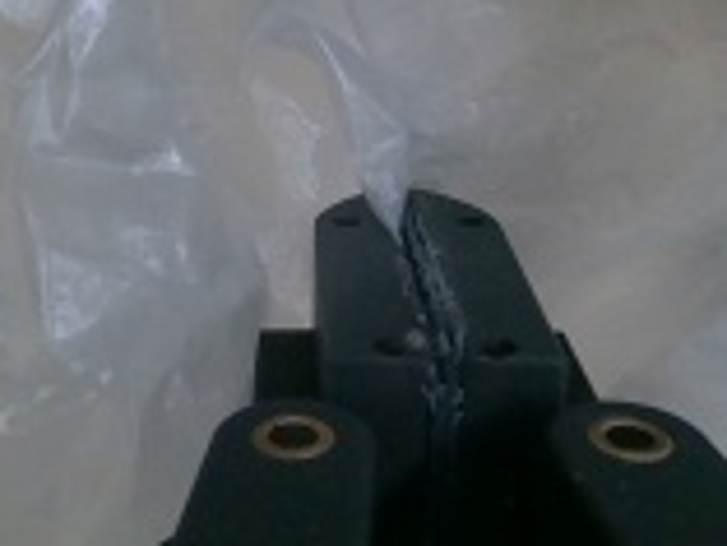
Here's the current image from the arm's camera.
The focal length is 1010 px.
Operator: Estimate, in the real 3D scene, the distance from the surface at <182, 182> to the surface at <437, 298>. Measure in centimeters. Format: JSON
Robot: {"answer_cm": 8.2}
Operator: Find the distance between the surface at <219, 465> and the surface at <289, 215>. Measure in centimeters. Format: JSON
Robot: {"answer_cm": 9.7}
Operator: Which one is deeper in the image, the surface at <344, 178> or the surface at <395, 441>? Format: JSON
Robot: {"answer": "surface at <344, 178>"}
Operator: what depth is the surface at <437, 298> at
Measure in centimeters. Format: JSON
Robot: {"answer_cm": 9.6}
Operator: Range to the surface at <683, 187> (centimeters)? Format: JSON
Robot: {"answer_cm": 17.4}
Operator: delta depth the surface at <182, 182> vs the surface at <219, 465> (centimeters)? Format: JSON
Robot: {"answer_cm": 9.5}
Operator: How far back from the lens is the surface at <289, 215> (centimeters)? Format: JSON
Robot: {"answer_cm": 16.7}
